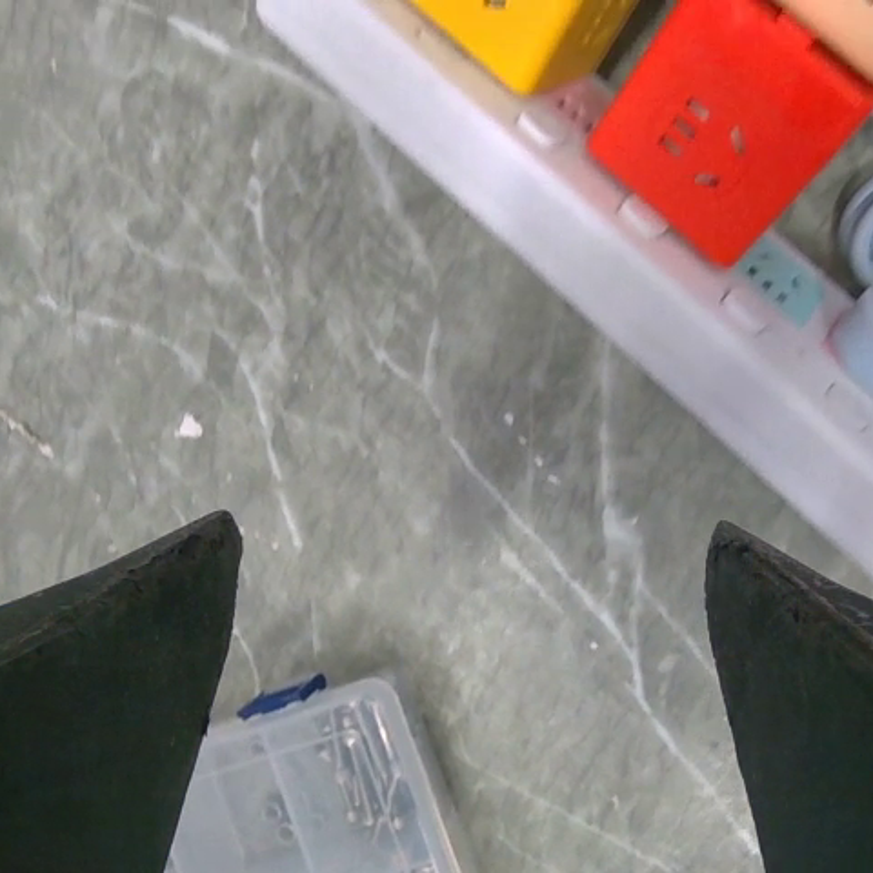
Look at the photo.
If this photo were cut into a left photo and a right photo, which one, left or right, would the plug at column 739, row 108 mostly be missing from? left
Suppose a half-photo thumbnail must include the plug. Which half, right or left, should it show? right
